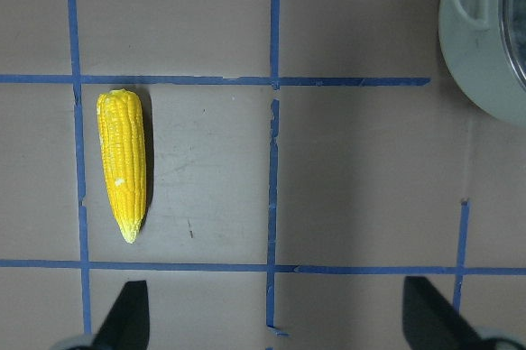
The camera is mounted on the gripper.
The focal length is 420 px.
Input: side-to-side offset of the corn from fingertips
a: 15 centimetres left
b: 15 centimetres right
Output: a: 15 centimetres left
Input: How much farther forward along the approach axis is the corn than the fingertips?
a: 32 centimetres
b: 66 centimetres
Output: a: 32 centimetres
